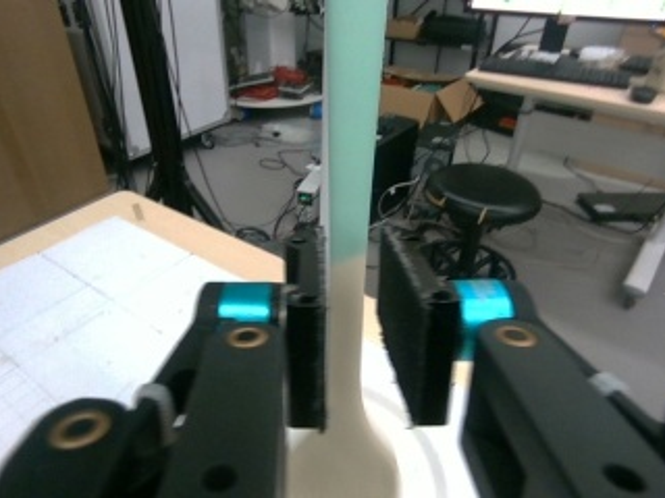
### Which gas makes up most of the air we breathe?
Nitrogen

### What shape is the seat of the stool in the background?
The seat is round.

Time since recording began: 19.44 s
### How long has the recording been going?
19.44 s

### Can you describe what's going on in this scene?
A black gripper has its two jaws on either side of an upright object that is pale green at the top and cream lower down, above a table with a white covering. Behind it is a cluttered workspace with a stool, a desk with a keyboard, an open cardboard box and lots of cables on the floor.

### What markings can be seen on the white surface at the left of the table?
It has faint, thin straight lines crossing it.

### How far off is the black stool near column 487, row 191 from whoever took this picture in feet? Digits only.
4.0

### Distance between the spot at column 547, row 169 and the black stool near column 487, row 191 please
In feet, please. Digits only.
4.6

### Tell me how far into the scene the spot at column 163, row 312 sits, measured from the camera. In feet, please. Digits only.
1.8

